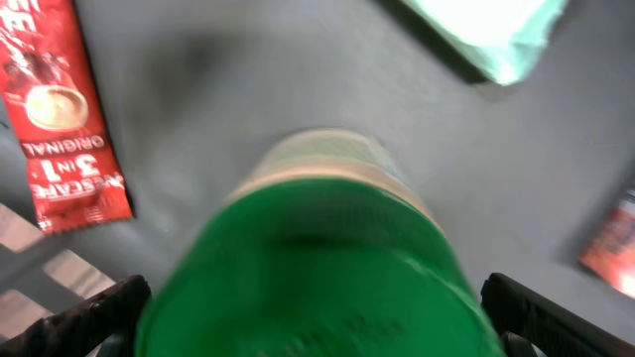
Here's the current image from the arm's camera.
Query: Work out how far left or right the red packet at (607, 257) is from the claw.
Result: Should be 110 mm right.
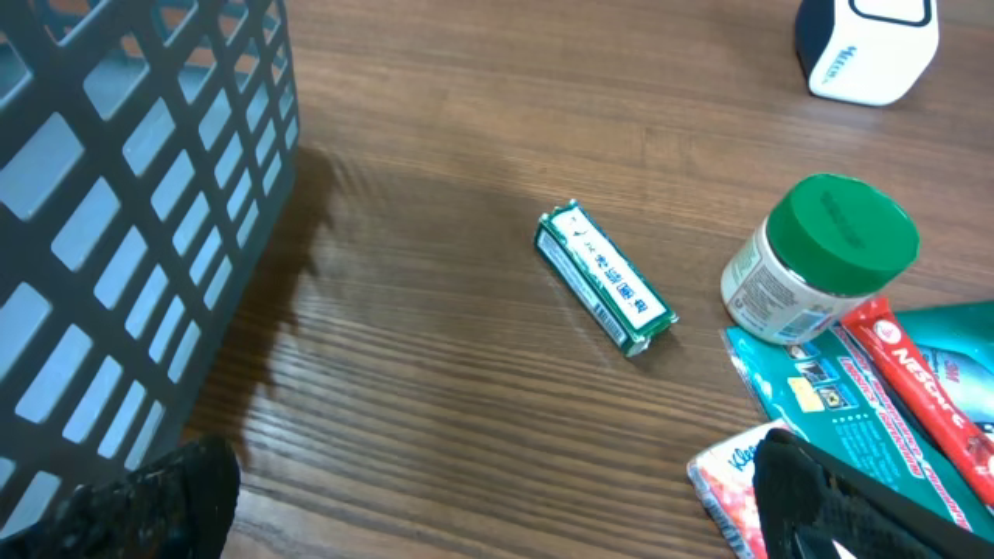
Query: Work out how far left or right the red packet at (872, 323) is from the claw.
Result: Should be 227 mm right.
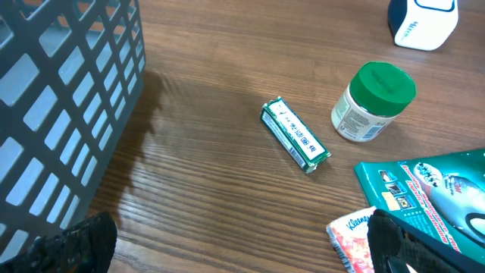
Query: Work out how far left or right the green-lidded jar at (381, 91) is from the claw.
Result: Should be 149 mm right.
